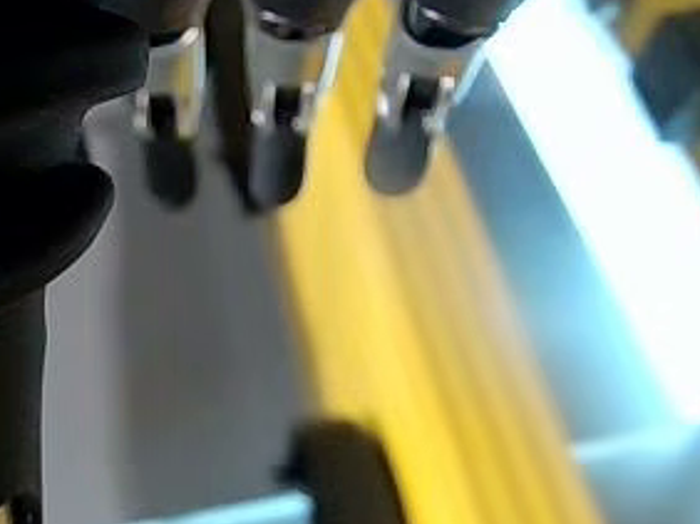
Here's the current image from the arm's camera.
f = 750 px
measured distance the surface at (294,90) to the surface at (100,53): 118 millimeters
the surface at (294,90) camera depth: 180 millimeters
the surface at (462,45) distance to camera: 146 millimeters
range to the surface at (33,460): 84 millimeters
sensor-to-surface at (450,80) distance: 160 millimeters
